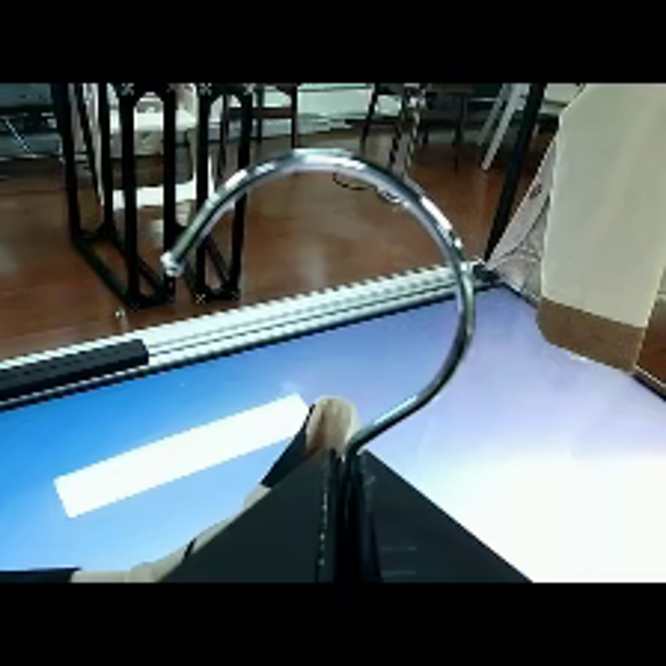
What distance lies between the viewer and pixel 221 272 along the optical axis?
239.2cm

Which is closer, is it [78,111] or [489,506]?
[489,506]

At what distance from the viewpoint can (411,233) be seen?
299.8cm

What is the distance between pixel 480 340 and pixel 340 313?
8.60 inches

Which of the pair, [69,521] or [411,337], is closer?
[69,521]

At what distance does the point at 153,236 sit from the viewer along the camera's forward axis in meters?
2.707

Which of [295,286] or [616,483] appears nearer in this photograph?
[616,483]

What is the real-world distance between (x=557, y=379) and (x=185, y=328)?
537 millimetres

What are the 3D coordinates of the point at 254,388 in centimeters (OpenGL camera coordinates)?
(-7.5, -5.6, -93.8)

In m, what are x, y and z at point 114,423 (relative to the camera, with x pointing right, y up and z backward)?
(-0.235, -0.094, -0.853)

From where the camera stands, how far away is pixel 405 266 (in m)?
2.744

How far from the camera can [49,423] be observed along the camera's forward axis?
840 millimetres

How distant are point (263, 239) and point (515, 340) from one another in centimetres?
181.3

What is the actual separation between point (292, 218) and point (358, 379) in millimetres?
2094

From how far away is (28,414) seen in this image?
84.9cm

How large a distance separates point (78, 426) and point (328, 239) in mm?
2119

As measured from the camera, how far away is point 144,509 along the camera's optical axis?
74.7 centimetres

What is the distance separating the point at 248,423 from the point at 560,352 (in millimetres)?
510

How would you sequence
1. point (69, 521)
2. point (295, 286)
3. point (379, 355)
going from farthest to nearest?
point (295, 286) > point (379, 355) > point (69, 521)

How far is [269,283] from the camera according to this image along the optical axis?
2.510 m

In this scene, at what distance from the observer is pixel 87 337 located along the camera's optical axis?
2.131 m

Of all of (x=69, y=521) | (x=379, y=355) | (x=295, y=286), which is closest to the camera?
(x=69, y=521)

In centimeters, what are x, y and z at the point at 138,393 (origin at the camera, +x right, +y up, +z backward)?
(-21.8, -6.1, -90.2)
